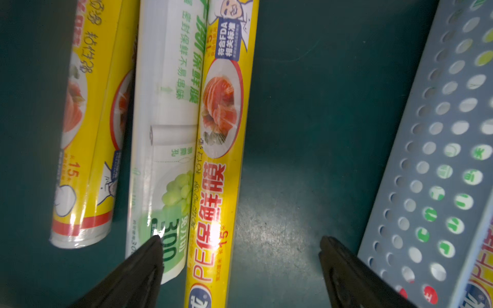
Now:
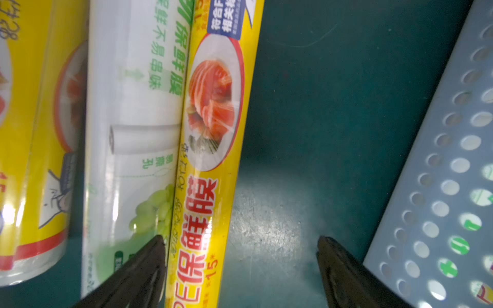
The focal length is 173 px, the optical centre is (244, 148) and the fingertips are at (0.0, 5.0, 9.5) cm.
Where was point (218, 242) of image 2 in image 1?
[227, 216]
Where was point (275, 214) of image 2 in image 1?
[276, 200]
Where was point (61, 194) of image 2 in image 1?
[111, 181]
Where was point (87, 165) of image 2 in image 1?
[133, 155]
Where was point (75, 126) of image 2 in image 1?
[122, 130]
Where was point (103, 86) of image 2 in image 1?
[146, 99]
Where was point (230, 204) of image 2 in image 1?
[236, 185]
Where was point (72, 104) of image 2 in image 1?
[121, 114]
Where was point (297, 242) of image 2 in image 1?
[297, 225]
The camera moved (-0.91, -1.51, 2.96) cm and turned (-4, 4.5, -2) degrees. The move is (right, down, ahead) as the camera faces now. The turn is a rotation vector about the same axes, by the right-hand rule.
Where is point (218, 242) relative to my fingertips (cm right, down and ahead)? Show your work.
Same point in image 1: (227, 216)
Lens distortion: small
Without the rotation = (227, 216) rotated by (4, -4.5, 2) degrees = (212, 202)
Shift in y = 202 − 242 = -40 px
Pixels from centre = 202 − 148 = 54 px
Depth = (focal length × move down − pixels from centre × move ahead) / shift = (173 × (-1.51) − 54 × 2.96) / (-40) = (-261.23 − 159.84) / (-40) = -421.07 / (-40) = 10.5 cm
Right of the camera ≈ -1.6 cm
Down from the camera ≈ 5.4 cm
Offset = (right, down, depth) − fingertips = (-1.6, 5.4, 10.5) − (0.0, 5.0, 9.5) = (-1.6, 0.4, 1.0) cm
Between the fingers? maybe
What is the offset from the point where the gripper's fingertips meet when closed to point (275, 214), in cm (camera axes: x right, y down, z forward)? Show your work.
Same point in image 1: (276, 200)
Lens distortion: small
Without the rotation = (276, 200) rotated by (4, -4.5, 2) degrees = (260, 187)
Shift in y = 187 − 214 = -27 px
Pixels from centre = 187 − 148 = 39 px
Depth = (focal length × move down − pixels from centre × move ahead) / shift = (173 × (-1.51) − 39 × 2.96) / (-27) = (-261.23 − 115.44) / (-27) = -376.67 / (-27) = 14.0 cm
Right of the camera ≈ 2.5 cm
Down from the camera ≈ 4.9 cm
Offset = (right, down, depth) − fingertips = (2.5, 4.9, 14.0) − (0.0, 5.0, 9.5) = (2.5, -0.1, 4.5) cm
Between the fingers? no
